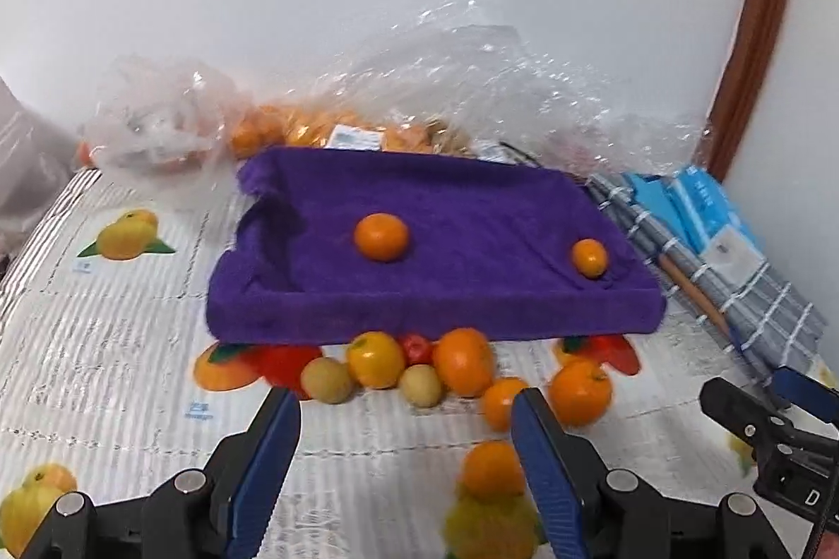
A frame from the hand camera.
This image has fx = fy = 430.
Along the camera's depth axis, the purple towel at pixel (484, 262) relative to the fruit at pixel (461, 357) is farther.
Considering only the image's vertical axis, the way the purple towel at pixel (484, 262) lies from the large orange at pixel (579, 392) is up.
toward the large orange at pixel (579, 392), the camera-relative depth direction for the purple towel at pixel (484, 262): closer
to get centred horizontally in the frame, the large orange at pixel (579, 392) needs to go left.
